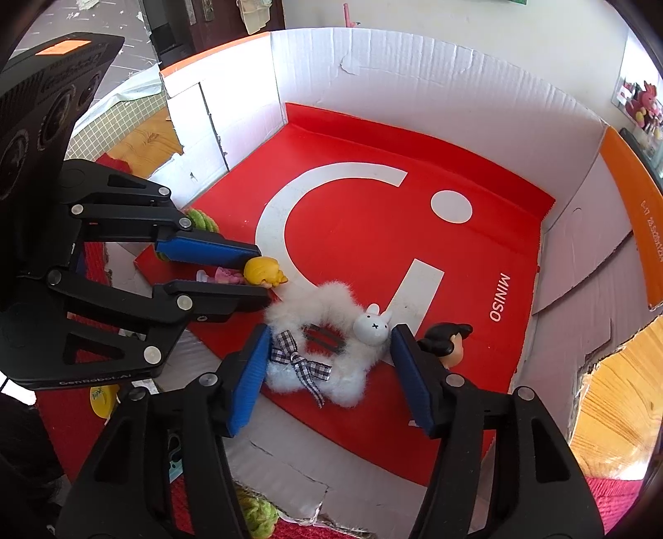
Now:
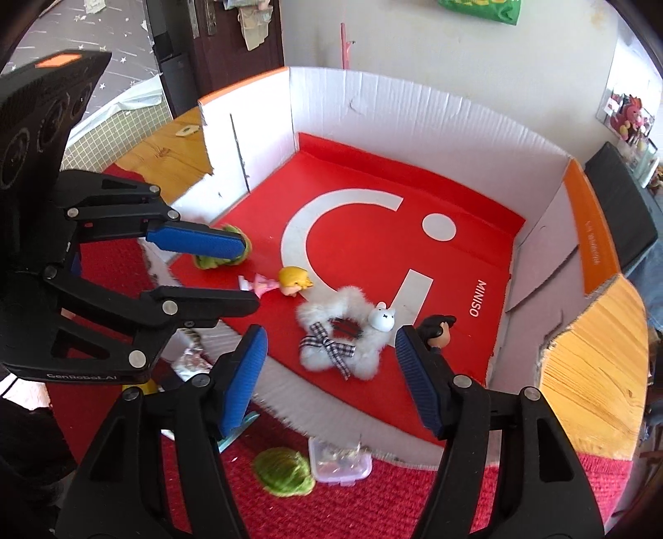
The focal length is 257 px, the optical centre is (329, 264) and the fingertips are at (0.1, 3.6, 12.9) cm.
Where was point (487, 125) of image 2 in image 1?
[506, 81]
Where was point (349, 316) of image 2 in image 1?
[329, 323]
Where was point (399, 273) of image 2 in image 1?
[400, 265]
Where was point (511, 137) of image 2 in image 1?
[536, 96]
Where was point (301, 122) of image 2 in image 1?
[287, 91]
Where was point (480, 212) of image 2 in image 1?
[500, 188]
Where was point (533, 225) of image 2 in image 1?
[564, 207]
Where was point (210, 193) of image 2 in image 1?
[181, 173]
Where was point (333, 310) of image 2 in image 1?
[309, 314]
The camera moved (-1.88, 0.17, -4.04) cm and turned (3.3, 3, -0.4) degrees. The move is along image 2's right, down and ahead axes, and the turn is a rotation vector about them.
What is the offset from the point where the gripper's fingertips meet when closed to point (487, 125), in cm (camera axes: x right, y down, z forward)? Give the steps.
Match in image 1: (506, 81)
Lens distortion: too large to triangulate
Depth: about 15.4 cm
Right of the camera: about 12.7 cm
Down from the camera: about -11.1 cm
From the fingertips = (right, down, depth) - fingertips = (12.7, -11.1, 15.4) - (0.1, 3.6, 12.9) = (12.6, -14.7, 2.5) cm
Would the fingertips close on that exact spot? no
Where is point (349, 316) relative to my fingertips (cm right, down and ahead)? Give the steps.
Match in image 1: (329, 323)
Lens distortion: small
With the camera's turn undone = (329, 323) rotated by (-3.3, -3, 0.4) degrees = (315, 339)
Shift in x = 315 - 349 = -34 px
Pixels from centre = 315 - 329 = -14 px
Depth = (focal length * move right - pixels from centre * move ahead) / shift = (257 * (-1.88) - (-14) * (-4.04)) / (-34) = (-483.16 - 56.56) / (-34) = -539.72 / (-34) = 15.9 cm
Right of the camera = (x - centre x) * depth / focal length = (349 - 329) * 15.9 / 257 = 1.2 cm
Down from the camera = (y - centre y) * depth / focal length = (316 - 264) * 15.9 / 257 = 3.2 cm
From the fingertips = (right, down, depth) - fingertips = (1.2, 3.2, 15.9) - (0.1, 3.6, 12.9) = (1.1, -0.4, 3.0) cm
Would the fingertips close on that exact spot? no
